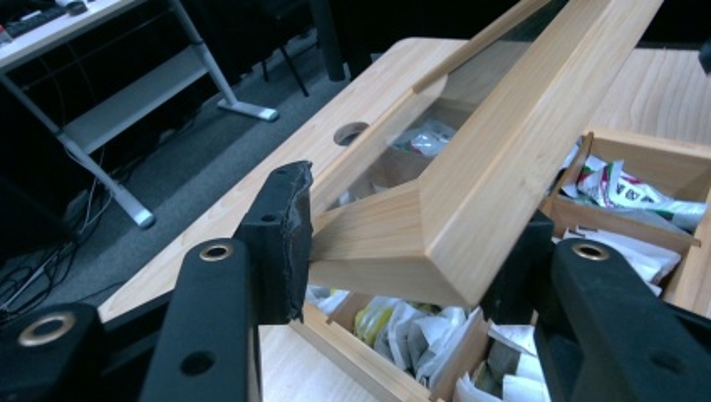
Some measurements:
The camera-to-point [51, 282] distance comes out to 147.1 cm.
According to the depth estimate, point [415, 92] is 34.3 cm from the camera.
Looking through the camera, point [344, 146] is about 44.9 cm away.
